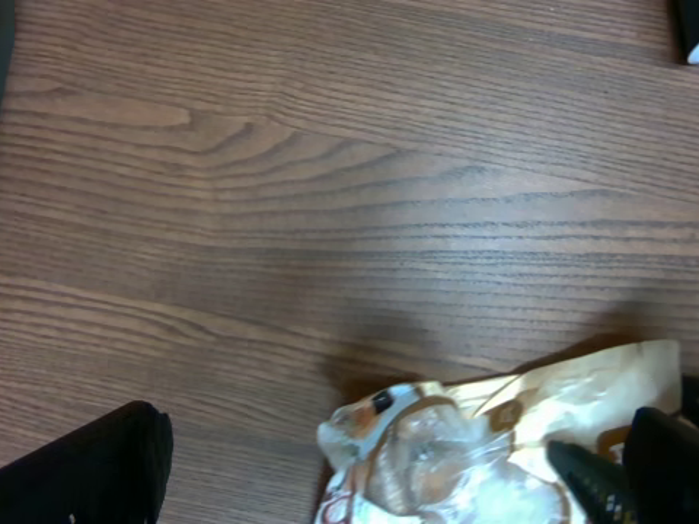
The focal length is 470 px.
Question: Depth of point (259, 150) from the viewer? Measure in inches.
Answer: 11.9 in

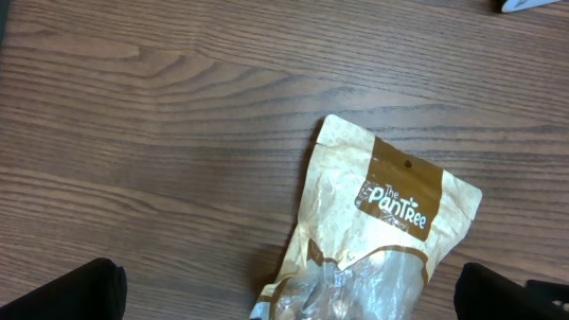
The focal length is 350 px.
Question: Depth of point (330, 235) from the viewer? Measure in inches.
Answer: 10.4 in

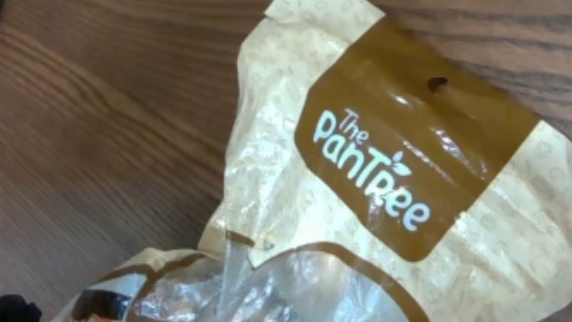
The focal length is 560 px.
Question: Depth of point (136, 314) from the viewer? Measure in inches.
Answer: 10.1 in

